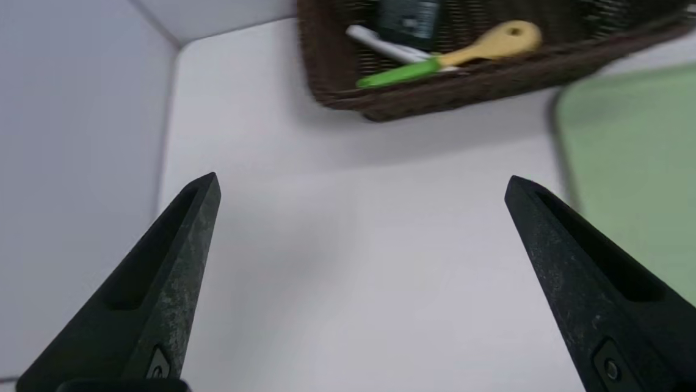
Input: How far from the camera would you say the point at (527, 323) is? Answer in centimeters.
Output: Around 32.3 cm.
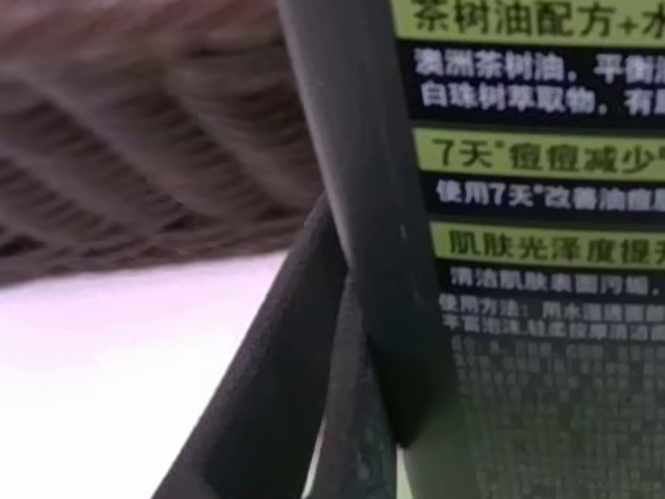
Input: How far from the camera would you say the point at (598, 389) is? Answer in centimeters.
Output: Around 9.4 cm.
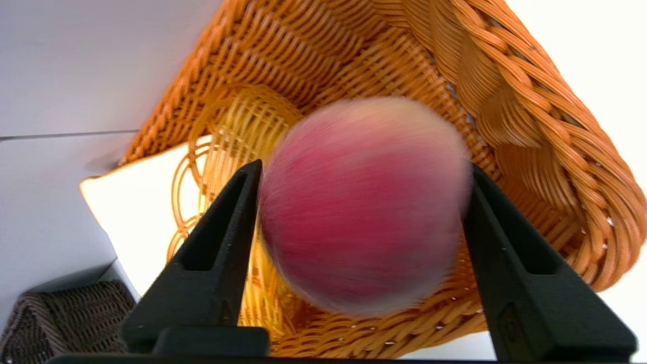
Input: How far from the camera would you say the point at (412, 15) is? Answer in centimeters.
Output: Around 17.3 cm.
